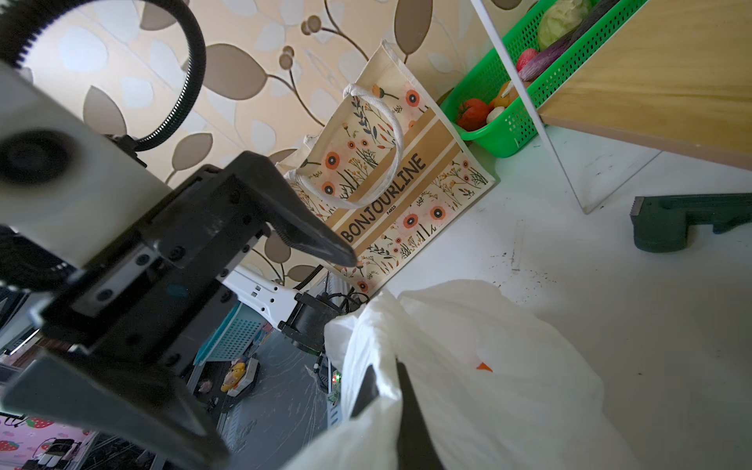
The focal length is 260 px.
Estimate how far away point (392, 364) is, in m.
0.087
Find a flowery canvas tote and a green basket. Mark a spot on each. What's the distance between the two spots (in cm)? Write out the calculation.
Flowery canvas tote: pixel (440, 180), depth ≈ 51.2 cm
Green basket: pixel (502, 138), depth ≈ 47.6 cm
Gap in the image plane ≈ 12.4 cm
Depth gap = 51.2 - 47.6 = 3.6 cm
Straight-line distance = √(gap in the image plane² + depth gap²) = √(12.4² + 3.6²) = 12.9 cm
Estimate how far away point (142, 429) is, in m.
0.097
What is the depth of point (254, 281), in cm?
43.3
